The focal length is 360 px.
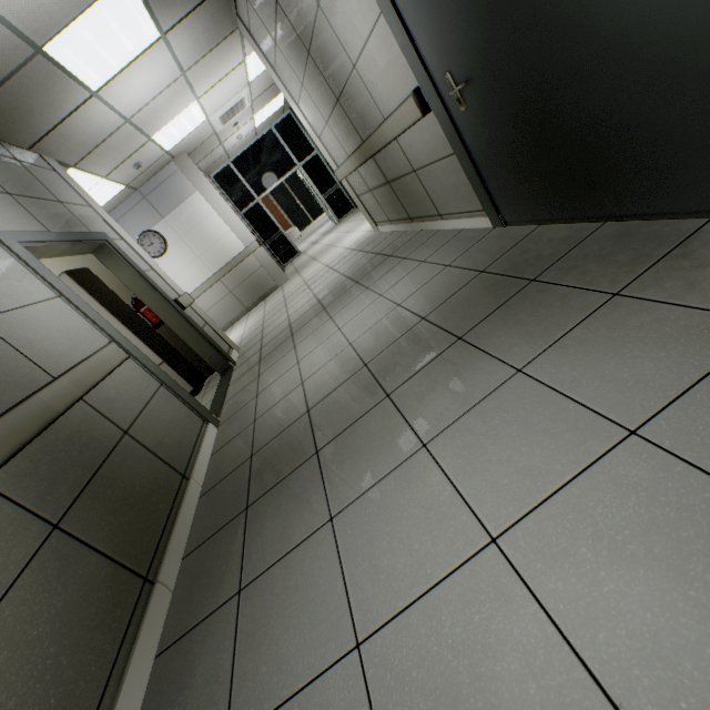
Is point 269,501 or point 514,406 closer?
point 514,406

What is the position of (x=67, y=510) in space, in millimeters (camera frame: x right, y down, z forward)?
(-1342, 727, 1655)

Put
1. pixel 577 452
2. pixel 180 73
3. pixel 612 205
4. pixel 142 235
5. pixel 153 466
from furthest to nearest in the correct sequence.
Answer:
1. pixel 142 235
2. pixel 180 73
3. pixel 153 466
4. pixel 612 205
5. pixel 577 452

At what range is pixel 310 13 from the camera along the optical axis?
3.06 m

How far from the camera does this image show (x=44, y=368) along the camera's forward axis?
211 centimetres

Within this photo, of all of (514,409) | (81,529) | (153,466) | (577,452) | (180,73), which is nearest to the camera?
(577,452)

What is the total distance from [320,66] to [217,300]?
577 centimetres

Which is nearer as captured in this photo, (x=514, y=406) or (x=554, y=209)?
(x=514, y=406)

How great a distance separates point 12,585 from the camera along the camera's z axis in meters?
1.31

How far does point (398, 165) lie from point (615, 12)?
251 centimetres

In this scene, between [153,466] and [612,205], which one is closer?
[612,205]

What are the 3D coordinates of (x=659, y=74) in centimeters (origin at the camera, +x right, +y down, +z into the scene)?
(109, -100, 127)

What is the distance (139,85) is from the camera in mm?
4398

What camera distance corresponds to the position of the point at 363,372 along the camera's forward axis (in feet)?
7.71

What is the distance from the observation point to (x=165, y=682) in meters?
1.38

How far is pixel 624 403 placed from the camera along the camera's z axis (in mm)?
1090

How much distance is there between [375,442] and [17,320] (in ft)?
7.61

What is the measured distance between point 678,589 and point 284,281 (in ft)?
27.6

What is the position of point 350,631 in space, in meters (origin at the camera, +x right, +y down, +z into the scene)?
(-0.02, 0.84, 1.08)

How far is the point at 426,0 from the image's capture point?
6.26 ft

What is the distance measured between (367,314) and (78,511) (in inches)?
91.6

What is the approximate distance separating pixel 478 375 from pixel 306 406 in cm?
129

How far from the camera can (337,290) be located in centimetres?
457
